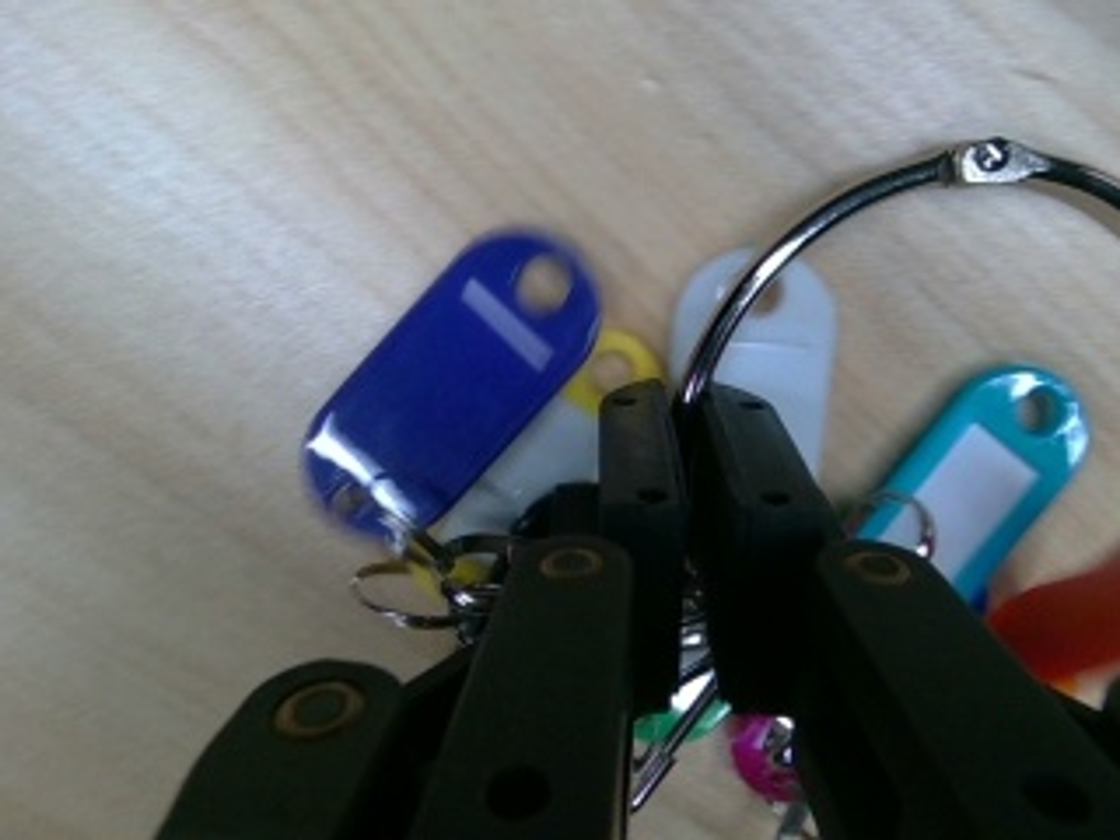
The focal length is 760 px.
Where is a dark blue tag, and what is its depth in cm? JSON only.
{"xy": [481, 351], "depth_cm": 10.3}
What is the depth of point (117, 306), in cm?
9.8
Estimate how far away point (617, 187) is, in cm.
9.9
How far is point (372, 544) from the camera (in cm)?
11.2
